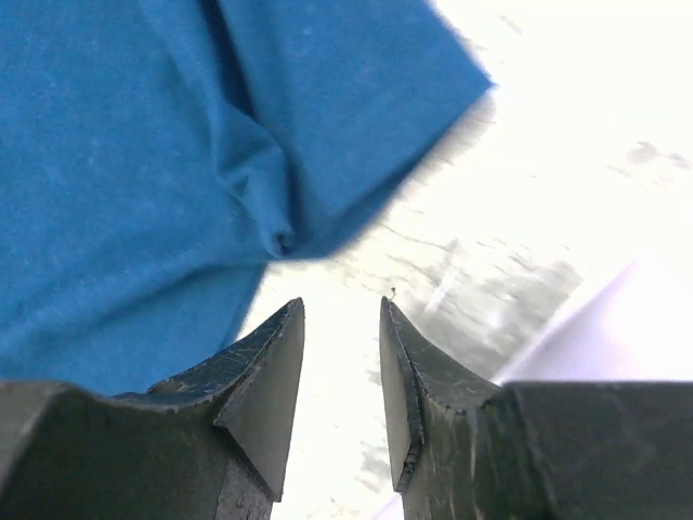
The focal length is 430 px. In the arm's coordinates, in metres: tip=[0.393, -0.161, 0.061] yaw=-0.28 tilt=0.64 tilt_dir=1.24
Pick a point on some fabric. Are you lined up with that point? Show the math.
Fabric: pixel (191, 143)
Where the gripper would land if lowered straight down: (341, 273)
Error right in the image ≈ -0.061 m
Error up in the image ≈ 0.058 m
Image right, in the arm's axes = (cos(yaw), sin(yaw)) = (cos(-0.28), sin(-0.28)) = (0.961, -0.276)
Image up, in the arm's axes = (-sin(yaw), cos(yaw)) = (0.276, 0.961)
Move = error right × image right + error up × image up = -0.061 × (0.961, -0.276) + 0.058 × (0.276, 0.961) = (-0.043, 0.073) m
New position = tip + move = (0.393, -0.161) + (-0.043, 0.073) = (0.350, -0.088) m
Length of the move = √((-0.043)² + 0.073²) = 0.085 m
Lined up (within 0.02 m)? 0.085 ≥ 0.02, so no
